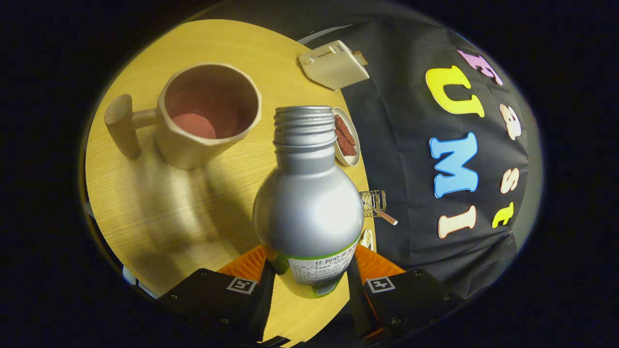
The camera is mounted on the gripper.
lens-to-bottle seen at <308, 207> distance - 70 mm
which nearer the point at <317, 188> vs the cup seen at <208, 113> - The point at <317, 188>
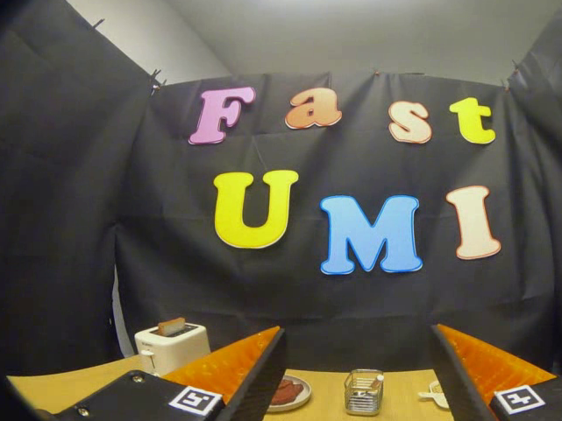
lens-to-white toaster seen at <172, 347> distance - 573 mm
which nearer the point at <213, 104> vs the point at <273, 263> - The point at <273, 263>
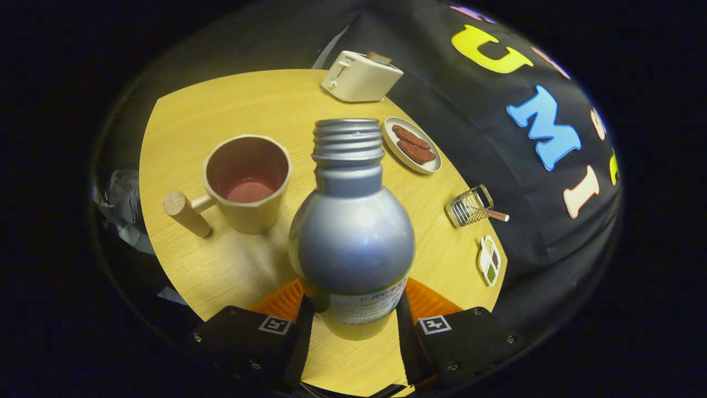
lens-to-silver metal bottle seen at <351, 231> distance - 70 mm
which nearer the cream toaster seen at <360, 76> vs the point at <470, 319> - The point at <470, 319>
